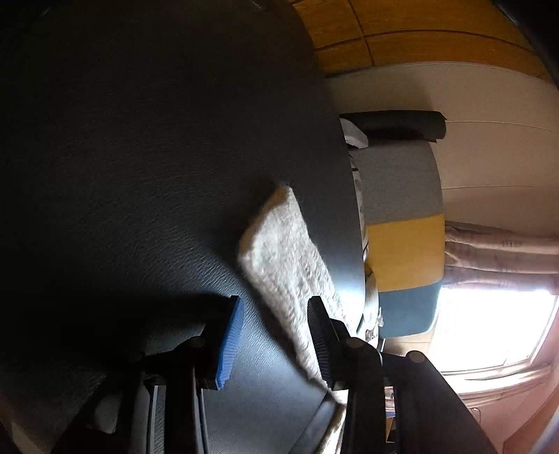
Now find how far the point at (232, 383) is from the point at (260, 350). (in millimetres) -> Taking depth into account, the point at (260, 350) and the point at (232, 383) are 35 mm apart.
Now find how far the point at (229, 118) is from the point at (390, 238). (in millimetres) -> Taking depth into account, the point at (390, 238) and the point at (229, 118) are 992 mm apart.
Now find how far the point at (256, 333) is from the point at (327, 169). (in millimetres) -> Taking depth into account, the point at (327, 169) and the point at (256, 333) are 243 mm apart.
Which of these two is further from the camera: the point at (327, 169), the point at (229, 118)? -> Comparing how far the point at (327, 169) and the point at (229, 118) are from the camera, the farther is the point at (327, 169).
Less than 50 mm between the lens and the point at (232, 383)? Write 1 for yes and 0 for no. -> 0
